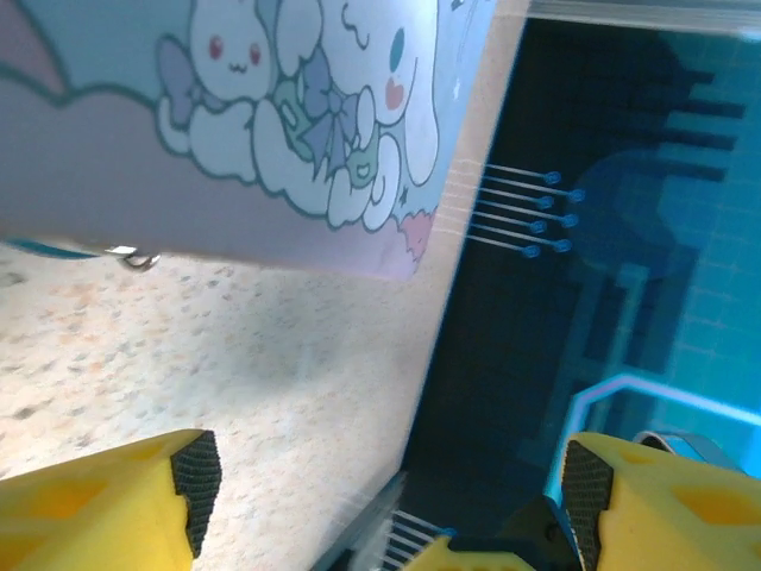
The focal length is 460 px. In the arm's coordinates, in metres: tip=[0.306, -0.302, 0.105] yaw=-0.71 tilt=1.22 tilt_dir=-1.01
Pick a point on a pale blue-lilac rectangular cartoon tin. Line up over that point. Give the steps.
Pale blue-lilac rectangular cartoon tin: at (263, 131)
Where the gripper would land: (55, 328)
Offset right in the picture ≈ 0.005 m
Offset up in the picture ≈ 0.063 m
Picture right, in the arm's axes = (cos(yaw), sin(yaw)) = (cos(-0.71), sin(-0.71)) = (0.758, -0.652)
Picture up, in the arm's axes = (-sin(yaw), cos(yaw)) = (0.652, 0.758)
Move = offset right × picture right + offset up × picture up = 0.005 × (0.758, -0.652) + 0.063 × (0.652, 0.758) = (0.045, 0.044) m
New position = tip + move = (0.306, -0.302) + (0.045, 0.044) = (0.351, -0.258) m
Distance to move = √(0.045² + 0.044²) = 0.063 m
Lined up to begin with (within 0.02 m)? 0.063 ≥ 0.02, so no
